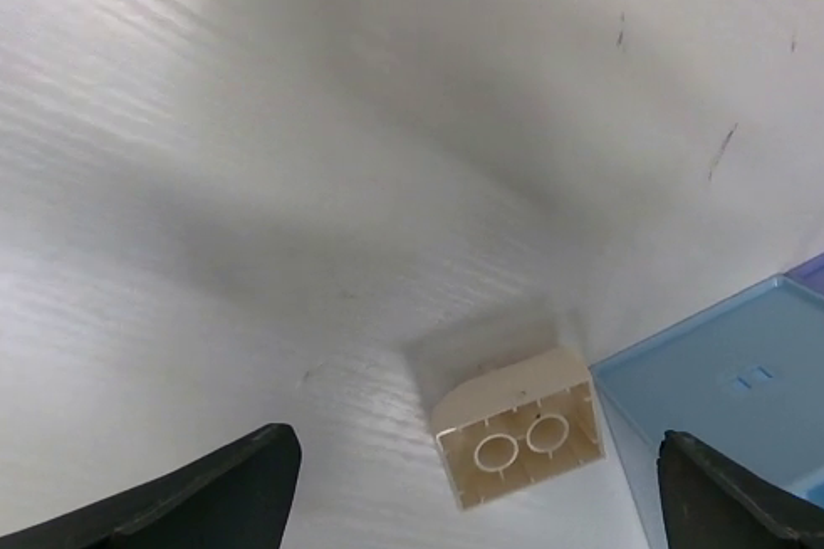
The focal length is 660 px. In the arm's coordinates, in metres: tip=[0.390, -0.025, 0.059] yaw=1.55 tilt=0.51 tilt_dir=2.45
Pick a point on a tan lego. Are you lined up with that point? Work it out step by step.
Tan lego: pixel (517, 428)
Going straight down, the gripper lands at: (423, 356)
Gap right in the image ≈ 0.022 m
Gap up in the image ≈ -0.018 m
Image right, in the arm's axes = (cos(yaw), sin(yaw)) = (cos(1.55), sin(1.55)) = (0.021, 1.000)
Image up, in the arm's axes = (-sin(yaw), cos(yaw)) = (-1.000, 0.021)
Move = gap right · image right + gap up · image up = 0.022 · (0.021, 1.000) + (-0.018) · (-1.000, 0.021) = (0.018, 0.022) m
Target = tip + move = (0.390, -0.025) + (0.018, 0.022) = (0.408, -0.003) m
Distance to move = √(0.018² + 0.022²) = 0.028 m
Lined up (within 0.02 m)? 0.028 ≥ 0.02, so no
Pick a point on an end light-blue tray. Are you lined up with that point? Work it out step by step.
End light-blue tray: pixel (782, 373)
Going straight down, the gripper lands at: (423, 356)
Gap right in the image ≈ 0.091 m
Gap up in the image ≈ 0.000 m
Image right, in the arm's axes = (cos(yaw), sin(yaw)) = (cos(1.55), sin(1.55)) = (0.021, 1.000)
Image up, in the arm's axes = (-sin(yaw), cos(yaw)) = (-1.000, 0.021)
Move = gap right · image right + gap up · image up = 0.091 · (0.021, 1.000) + 0.000 · (-1.000, 0.021) = (0.002, 0.091) m
Target = tip + move = (0.390, -0.025) + (0.002, 0.091) = (0.392, 0.066) m
Distance to move = √(0.002² + 0.091²) = 0.091 m
Lined up (within 0.02 m)? 0.091 ≥ 0.02, so no
